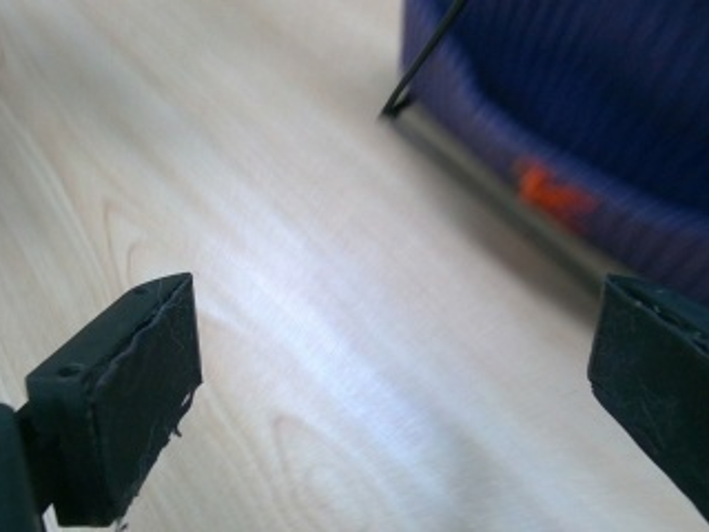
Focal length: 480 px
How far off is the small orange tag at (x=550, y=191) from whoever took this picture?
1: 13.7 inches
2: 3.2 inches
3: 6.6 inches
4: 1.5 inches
3: 6.6 inches
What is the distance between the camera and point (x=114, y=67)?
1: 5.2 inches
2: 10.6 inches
2: 10.6 inches
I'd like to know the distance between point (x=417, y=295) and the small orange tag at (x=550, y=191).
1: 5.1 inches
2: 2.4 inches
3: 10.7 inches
2: 2.4 inches
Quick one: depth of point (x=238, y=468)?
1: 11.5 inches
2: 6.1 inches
2: 6.1 inches
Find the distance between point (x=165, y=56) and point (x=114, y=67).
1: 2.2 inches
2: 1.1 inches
2: 1.1 inches
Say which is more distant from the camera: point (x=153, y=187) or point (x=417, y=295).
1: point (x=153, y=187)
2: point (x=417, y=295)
1: point (x=153, y=187)
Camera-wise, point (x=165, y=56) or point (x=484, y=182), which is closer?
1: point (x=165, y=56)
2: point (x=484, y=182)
2: point (x=484, y=182)
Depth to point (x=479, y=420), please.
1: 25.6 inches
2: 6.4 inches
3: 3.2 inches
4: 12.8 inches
2: 6.4 inches
